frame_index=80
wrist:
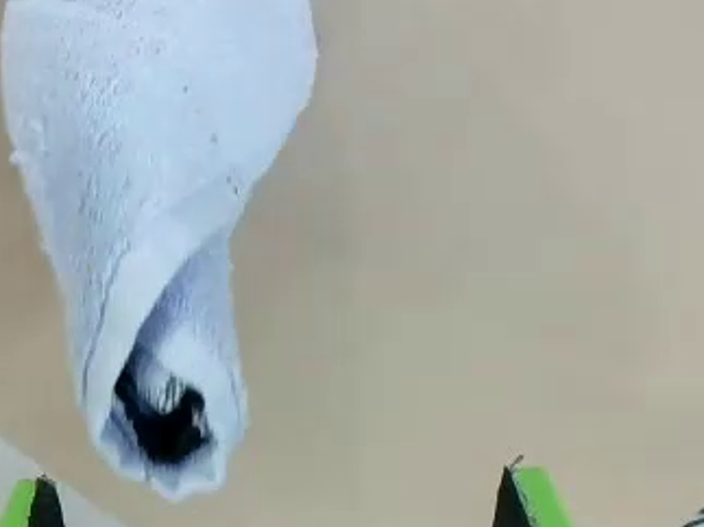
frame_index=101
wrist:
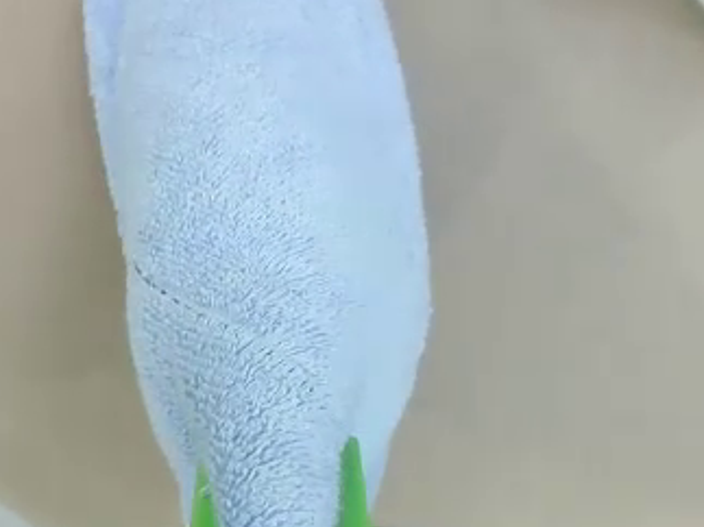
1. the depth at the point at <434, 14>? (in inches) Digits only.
12.1
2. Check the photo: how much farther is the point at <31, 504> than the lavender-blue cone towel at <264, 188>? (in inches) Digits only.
7.4
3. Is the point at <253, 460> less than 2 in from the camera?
no
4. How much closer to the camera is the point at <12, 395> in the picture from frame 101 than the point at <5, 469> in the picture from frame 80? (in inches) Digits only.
37.0
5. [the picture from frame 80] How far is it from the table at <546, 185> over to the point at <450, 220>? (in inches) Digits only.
1.8
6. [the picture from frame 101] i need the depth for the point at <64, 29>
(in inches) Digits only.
11.5
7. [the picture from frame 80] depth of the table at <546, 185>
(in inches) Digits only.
13.2
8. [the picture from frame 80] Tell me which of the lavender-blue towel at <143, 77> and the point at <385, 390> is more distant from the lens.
point at <385, 390>
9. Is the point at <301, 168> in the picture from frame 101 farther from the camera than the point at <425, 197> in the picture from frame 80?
no
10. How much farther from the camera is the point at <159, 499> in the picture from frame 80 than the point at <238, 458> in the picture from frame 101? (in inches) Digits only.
8.9
